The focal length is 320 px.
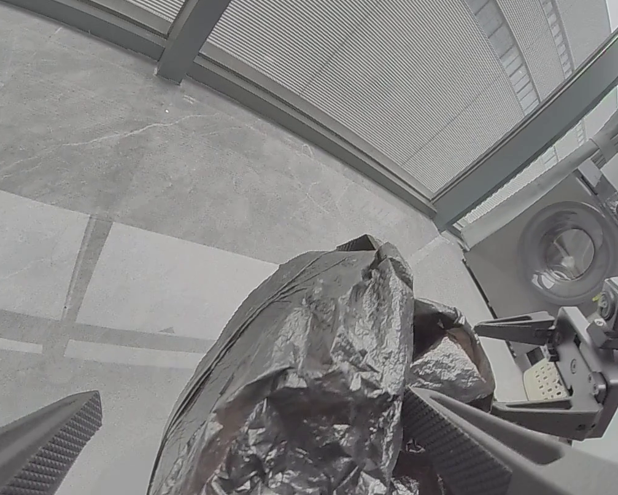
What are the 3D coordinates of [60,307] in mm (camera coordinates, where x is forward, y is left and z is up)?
(256, 247, -65)

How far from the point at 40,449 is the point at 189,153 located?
58.1 centimetres

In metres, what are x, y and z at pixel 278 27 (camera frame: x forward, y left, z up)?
(0.755, 0.063, 0.599)

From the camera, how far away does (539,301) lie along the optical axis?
1328 millimetres

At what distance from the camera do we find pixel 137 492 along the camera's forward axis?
21.8 cm

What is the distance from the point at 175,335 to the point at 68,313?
123 millimetres

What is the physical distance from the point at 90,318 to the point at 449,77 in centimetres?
127.5

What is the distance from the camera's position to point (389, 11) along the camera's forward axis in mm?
792

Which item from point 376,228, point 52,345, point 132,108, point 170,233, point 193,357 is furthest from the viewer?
point 376,228

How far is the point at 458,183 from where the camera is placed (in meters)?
1.566

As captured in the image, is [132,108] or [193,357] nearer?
[193,357]

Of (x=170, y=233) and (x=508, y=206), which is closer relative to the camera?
(x=170, y=233)

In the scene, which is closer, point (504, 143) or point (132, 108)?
point (132, 108)

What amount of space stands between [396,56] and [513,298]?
1.183 metres

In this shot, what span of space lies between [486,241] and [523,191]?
0.343 m

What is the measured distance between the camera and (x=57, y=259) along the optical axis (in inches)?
10.94

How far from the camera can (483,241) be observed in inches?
62.20

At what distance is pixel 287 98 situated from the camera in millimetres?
959

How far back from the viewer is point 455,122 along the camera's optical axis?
1.246 metres

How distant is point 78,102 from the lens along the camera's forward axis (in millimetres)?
421

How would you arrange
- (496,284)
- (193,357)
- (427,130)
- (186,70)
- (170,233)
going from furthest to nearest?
(496,284), (427,130), (186,70), (170,233), (193,357)

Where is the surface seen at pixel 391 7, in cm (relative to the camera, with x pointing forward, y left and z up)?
(78.3, -26.4, 68.1)

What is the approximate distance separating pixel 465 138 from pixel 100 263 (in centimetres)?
148.9
